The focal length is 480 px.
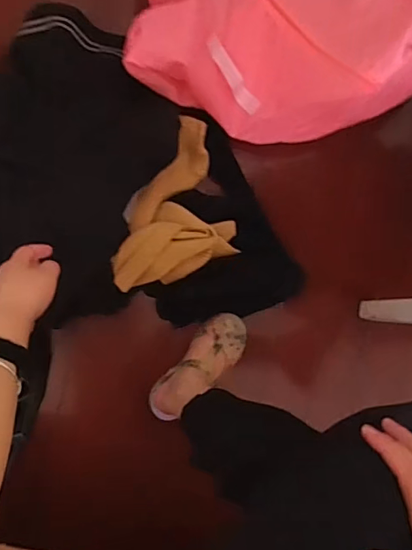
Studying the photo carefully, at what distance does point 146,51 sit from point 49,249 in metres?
0.39

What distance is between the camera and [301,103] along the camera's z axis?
84.4 centimetres

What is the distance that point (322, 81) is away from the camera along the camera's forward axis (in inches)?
32.18

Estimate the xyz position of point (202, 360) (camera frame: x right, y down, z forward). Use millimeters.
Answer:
(-12, 157, 868)

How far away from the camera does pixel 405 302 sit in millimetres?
882

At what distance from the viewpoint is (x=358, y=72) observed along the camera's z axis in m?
0.79

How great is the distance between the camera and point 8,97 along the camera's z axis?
0.72 meters

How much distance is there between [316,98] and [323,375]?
556 millimetres

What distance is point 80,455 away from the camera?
0.88 m

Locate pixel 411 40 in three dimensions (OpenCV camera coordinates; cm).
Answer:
(30.0, -34.7, 78.7)

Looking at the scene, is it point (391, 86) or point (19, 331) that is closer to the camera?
point (19, 331)

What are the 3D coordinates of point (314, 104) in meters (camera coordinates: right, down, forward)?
(0.171, -0.276, 0.835)

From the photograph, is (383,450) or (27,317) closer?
(383,450)

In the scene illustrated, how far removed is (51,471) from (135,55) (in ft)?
2.38

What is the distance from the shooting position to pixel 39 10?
804 mm

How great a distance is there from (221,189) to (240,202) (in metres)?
0.04

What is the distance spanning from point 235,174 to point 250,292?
22.1 centimetres

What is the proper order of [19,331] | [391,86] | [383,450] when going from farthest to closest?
[391,86], [19,331], [383,450]

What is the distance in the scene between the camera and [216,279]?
3.007 feet

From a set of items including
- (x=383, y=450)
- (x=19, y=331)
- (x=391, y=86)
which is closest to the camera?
(x=383, y=450)

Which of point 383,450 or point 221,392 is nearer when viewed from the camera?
point 383,450

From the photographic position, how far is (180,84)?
81.4 cm

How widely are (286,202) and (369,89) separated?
30.2cm
